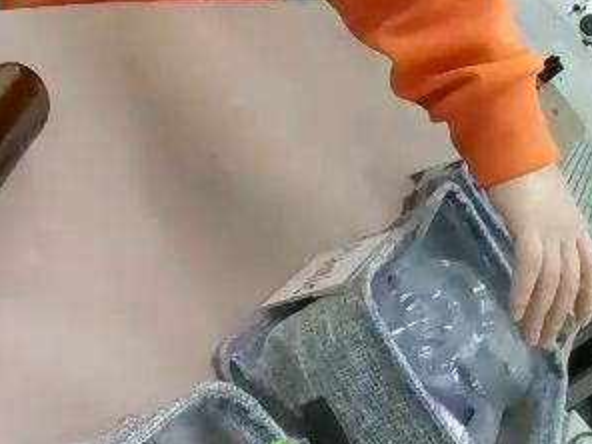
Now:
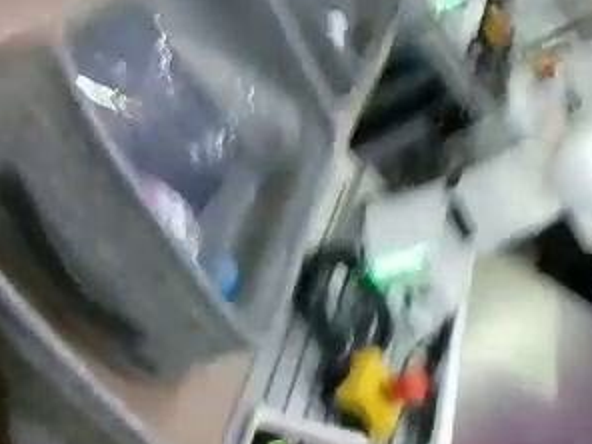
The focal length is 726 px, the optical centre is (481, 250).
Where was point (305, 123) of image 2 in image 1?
[535, 363]
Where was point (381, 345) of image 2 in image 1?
out of view
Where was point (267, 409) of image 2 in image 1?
out of view
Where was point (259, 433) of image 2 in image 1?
out of view
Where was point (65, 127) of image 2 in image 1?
[376, 366]
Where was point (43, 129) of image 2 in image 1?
[355, 368]
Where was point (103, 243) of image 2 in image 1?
out of view
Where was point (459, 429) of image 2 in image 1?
out of view
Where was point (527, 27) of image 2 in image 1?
out of view
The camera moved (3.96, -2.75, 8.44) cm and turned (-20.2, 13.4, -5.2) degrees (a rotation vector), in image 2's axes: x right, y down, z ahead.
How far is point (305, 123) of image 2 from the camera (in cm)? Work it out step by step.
Same point in image 1: (535, 363)
Lens distortion: too large to triangulate
Depth by eye ≈ 60.4 cm
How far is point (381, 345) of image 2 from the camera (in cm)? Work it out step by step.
Same point in image 1: out of view, so can't triangulate
Depth by eye ≈ 91.9 cm
